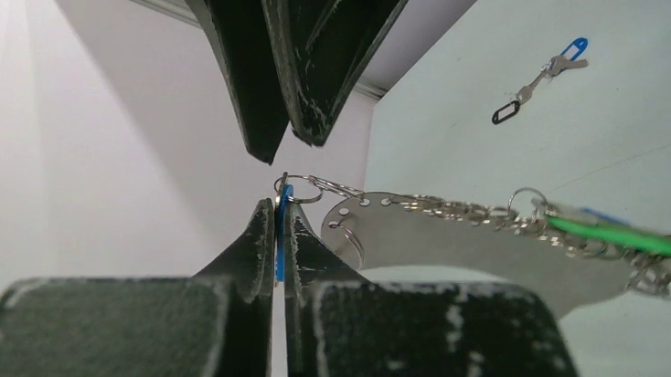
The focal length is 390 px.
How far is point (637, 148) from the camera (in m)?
0.361
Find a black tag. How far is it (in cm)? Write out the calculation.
Pixel: (505, 113)
Edges: (492, 121), (520, 104)
Size in the image = √((520 − 492)² + (121 − 104)²) = 33 px
Actual size ≈ 4.3 cm
Distance from the camera = focal length × actual size / size in the image = 390 × 4.3 / 33 = 50.8 cm
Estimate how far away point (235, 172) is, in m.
0.836
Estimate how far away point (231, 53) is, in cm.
18.0
